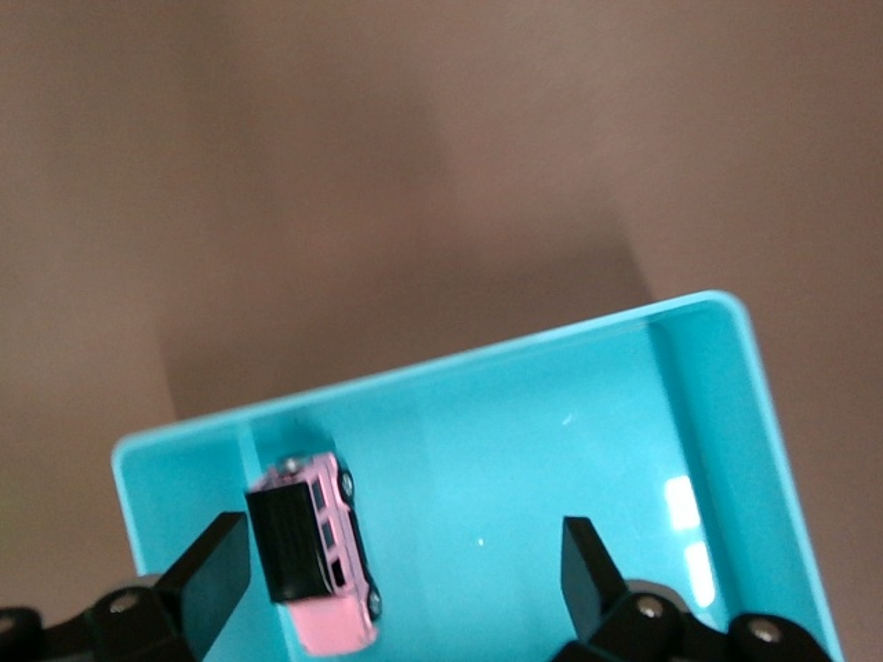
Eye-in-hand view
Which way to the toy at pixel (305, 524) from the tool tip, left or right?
Left.
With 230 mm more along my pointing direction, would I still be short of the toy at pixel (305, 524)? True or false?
False.
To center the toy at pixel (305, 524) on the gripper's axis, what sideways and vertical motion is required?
69 mm left / 69 mm down.
